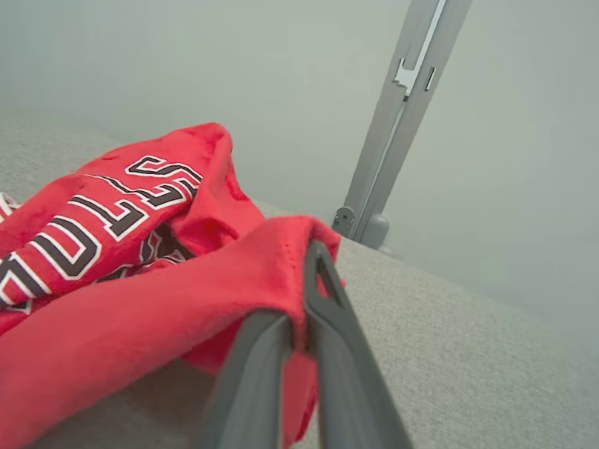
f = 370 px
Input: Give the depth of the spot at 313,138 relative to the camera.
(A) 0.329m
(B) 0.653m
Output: (B) 0.653m
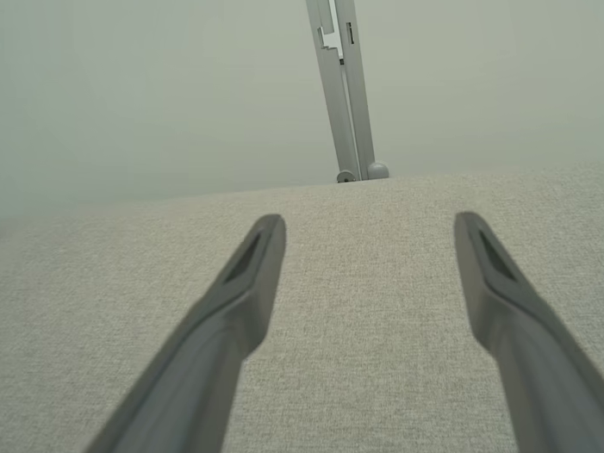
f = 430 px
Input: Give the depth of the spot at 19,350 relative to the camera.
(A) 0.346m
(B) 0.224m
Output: (A) 0.346m
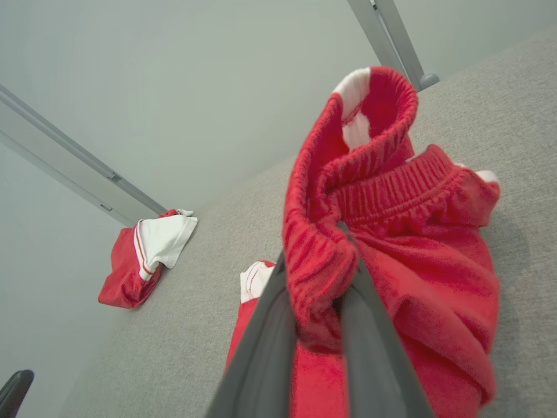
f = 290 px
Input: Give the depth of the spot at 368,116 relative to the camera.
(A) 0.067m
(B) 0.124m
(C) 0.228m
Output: (B) 0.124m
